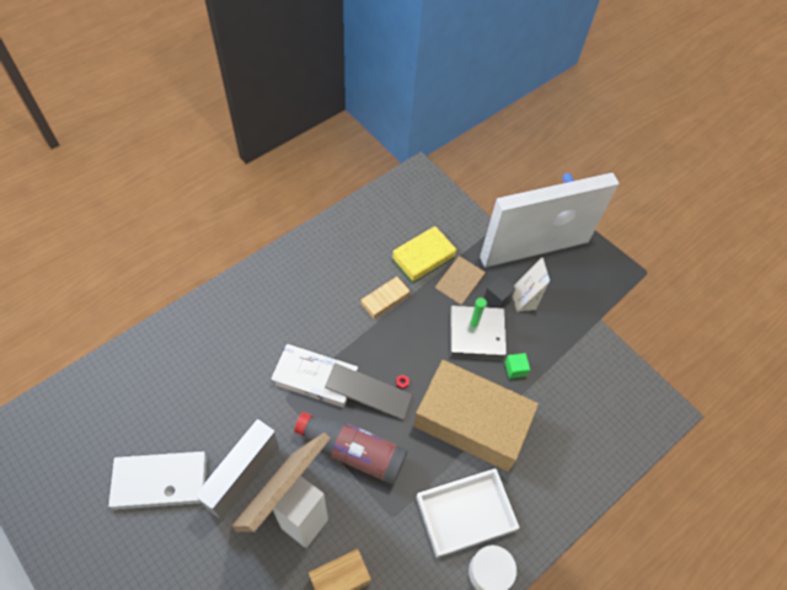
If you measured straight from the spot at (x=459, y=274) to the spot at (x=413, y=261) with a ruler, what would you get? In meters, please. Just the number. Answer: 0.077
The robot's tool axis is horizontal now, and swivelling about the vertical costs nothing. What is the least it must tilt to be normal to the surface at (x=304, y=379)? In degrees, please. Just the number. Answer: 90
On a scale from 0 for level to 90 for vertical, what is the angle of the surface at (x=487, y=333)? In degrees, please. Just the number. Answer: 0
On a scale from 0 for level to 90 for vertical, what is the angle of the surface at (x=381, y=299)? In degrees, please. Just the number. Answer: 1
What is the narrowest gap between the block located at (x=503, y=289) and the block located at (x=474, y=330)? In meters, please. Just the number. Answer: 0.006
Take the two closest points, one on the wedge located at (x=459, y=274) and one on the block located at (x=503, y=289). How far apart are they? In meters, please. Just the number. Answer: 0.022
